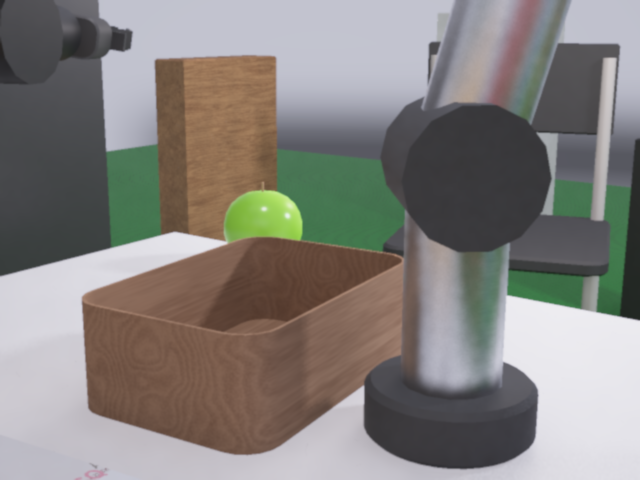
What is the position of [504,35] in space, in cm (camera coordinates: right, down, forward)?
(9.8, -10.9, 47.9)

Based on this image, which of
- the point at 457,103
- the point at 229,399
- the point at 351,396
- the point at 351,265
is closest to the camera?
the point at 457,103

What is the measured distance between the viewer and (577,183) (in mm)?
5138

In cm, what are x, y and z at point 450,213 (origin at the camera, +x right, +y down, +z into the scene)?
(7.1, -1.4, 48.6)

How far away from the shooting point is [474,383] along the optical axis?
525mm

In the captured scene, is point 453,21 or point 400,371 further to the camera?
point 400,371

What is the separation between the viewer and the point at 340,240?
3773 millimetres

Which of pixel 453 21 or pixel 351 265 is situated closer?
pixel 453 21

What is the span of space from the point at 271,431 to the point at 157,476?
0.235 feet

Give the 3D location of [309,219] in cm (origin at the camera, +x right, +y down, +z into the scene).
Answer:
(-4.9, -9.5, 417.0)

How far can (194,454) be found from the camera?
0.533m

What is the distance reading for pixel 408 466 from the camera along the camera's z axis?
0.520m

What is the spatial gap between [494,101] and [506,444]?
19.5cm

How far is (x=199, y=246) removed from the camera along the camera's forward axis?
3.360 feet

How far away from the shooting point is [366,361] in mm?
634

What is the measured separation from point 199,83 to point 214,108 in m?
0.082

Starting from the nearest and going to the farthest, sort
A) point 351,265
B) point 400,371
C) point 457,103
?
point 457,103, point 400,371, point 351,265

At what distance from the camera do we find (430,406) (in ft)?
1.696

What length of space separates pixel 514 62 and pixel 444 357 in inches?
6.75

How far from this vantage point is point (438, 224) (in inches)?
19.17

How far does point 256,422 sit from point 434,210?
0.539 ft

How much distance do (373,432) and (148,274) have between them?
0.207 metres

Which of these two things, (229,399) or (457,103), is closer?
(457,103)
